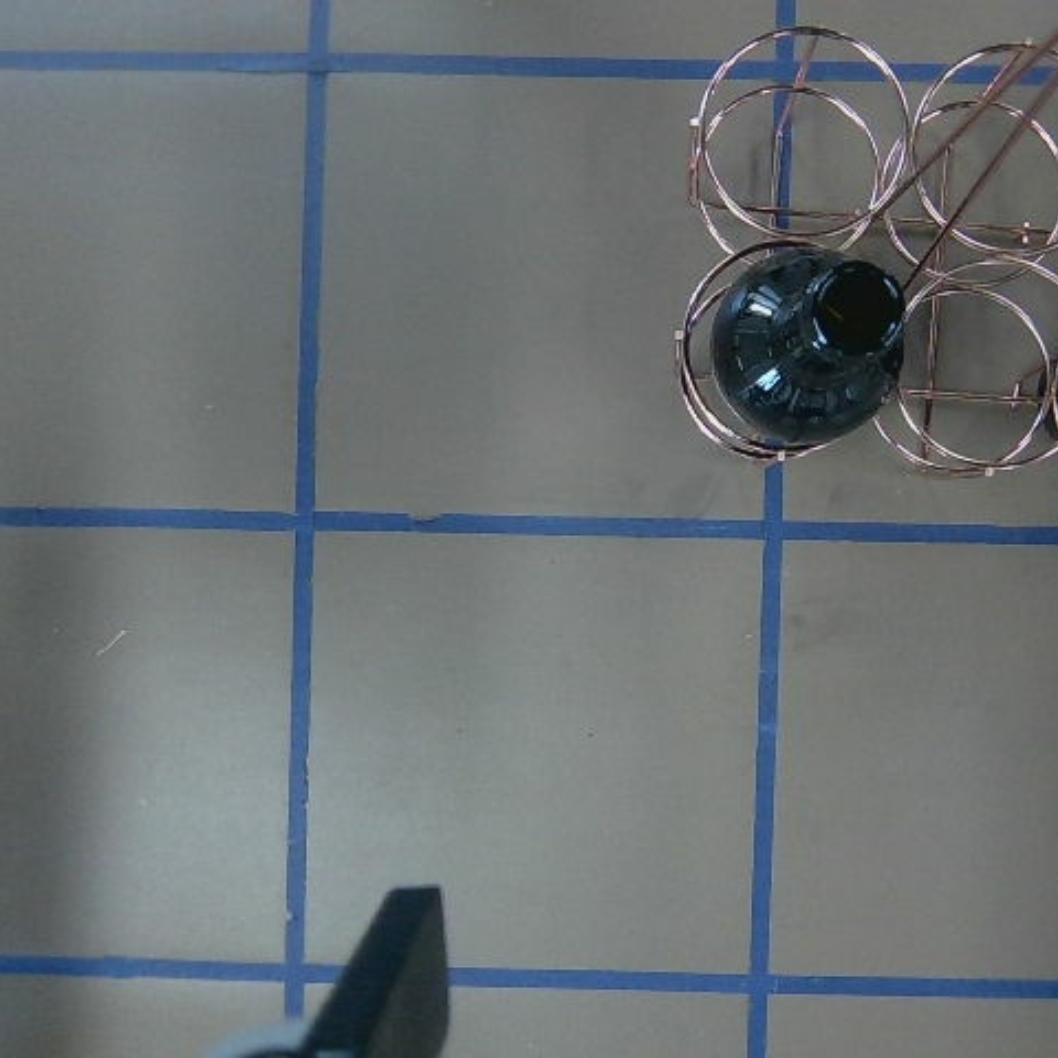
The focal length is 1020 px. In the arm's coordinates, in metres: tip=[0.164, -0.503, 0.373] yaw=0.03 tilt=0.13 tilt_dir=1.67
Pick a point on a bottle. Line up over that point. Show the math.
Bottle: at (807, 329)
Going straight down, the gripper lands at: (705, 668)
Gap right in the image ≈ 0.026 m
Gap up in the image ≈ 0.118 m
Image right, in the arm's axes = (cos(yaw), sin(yaw)) = (cos(0.03), sin(0.03)) = (1.000, 0.030)
Image up, in the arm's axes = (-sin(yaw), cos(yaw)) = (-0.030, 1.000)
Move = gap right × image right + gap up × image up = 0.026 × (1.000, 0.030) + 0.118 × (-0.030, 1.000) = (0.022, 0.119) m
New position = tip + move = (0.164, -0.503) + (0.022, 0.119) = (0.186, -0.384) m
Length of the move = √(0.022² + 0.119²) = 0.121 m
Lined up to begin with (within 0.02 m)? 0.121 ≥ 0.02, so no
